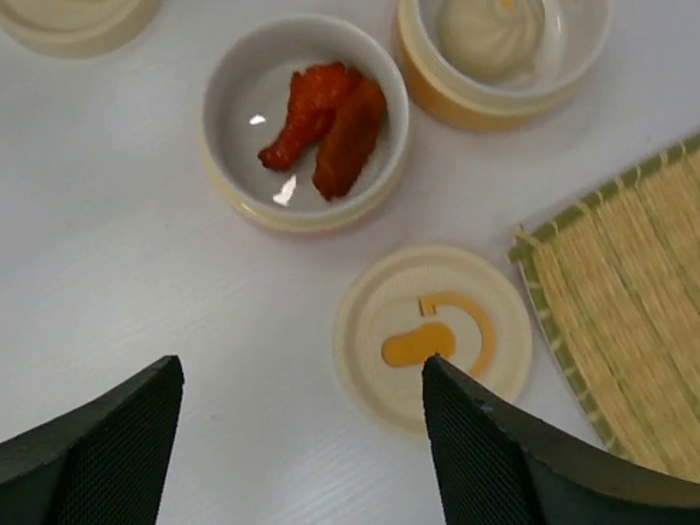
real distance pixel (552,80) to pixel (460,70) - 0.054 m
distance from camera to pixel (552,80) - 0.333 m
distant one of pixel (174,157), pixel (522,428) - pixel (174,157)
